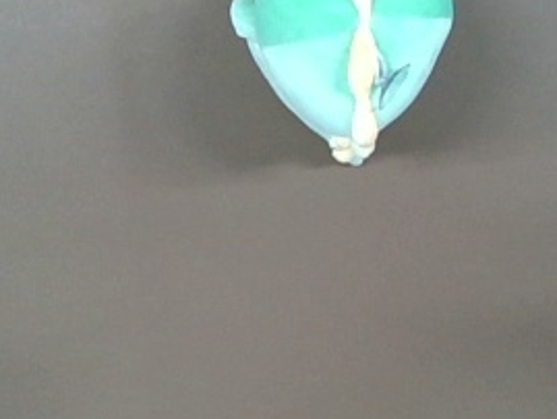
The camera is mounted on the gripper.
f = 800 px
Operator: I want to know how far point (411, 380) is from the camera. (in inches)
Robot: About 23.8 inches.
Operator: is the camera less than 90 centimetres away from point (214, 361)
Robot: Yep.
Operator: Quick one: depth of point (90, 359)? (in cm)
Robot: I'd estimate 60.8 centimetres.
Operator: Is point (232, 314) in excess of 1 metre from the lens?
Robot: Nope.
